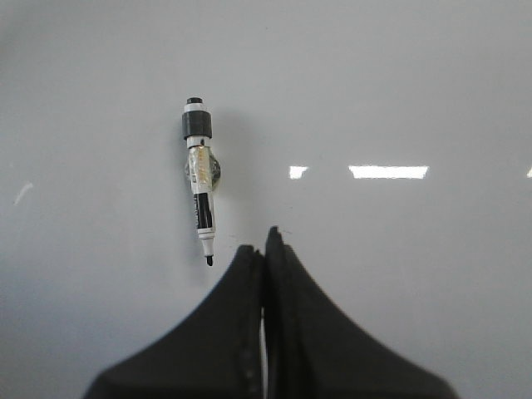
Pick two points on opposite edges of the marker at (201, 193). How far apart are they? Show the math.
True size ≈ 13.6 cm
Edges: (194, 97), (206, 260)
Size in pixels = √((206 - 194)² + (260 - 97)²) = 163 px
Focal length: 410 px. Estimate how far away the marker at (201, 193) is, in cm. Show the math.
Distance = focal length · true size / size in pixels = 410 · 13.6 / 163 = 34.2 cm
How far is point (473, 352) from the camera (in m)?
0.35
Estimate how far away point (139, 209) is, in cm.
35.9
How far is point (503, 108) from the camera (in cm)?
36.4
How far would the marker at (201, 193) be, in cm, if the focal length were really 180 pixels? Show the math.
Distance = focal length · true size / size in pixels = 180 · 13.6 / 163 = 15.0 cm
